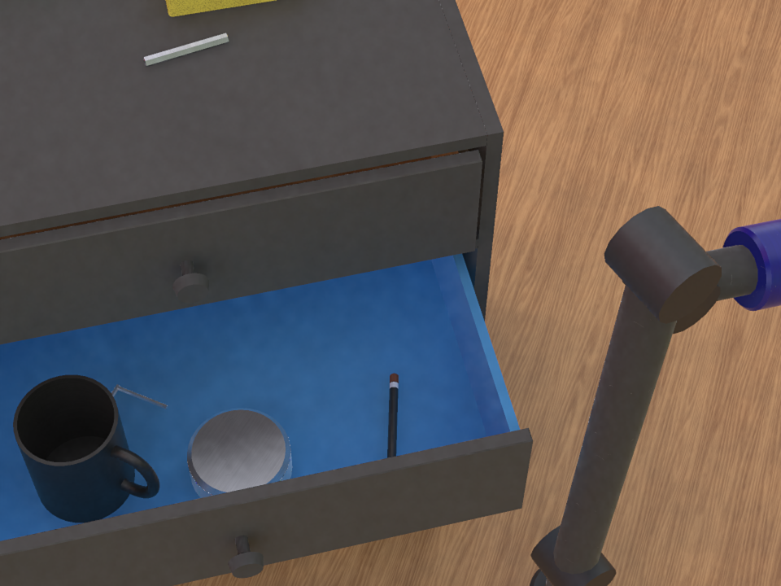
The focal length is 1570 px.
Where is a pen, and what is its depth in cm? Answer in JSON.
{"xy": [393, 415], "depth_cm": 133.2}
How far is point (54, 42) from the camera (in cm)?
122.4
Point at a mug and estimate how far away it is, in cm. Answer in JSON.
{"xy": [71, 435], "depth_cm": 131.6}
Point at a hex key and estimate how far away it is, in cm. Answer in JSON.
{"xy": [137, 395], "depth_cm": 134.6}
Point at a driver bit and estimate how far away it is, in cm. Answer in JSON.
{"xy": [185, 50], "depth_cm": 121.2}
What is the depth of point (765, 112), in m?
1.901
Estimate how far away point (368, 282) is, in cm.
141.8
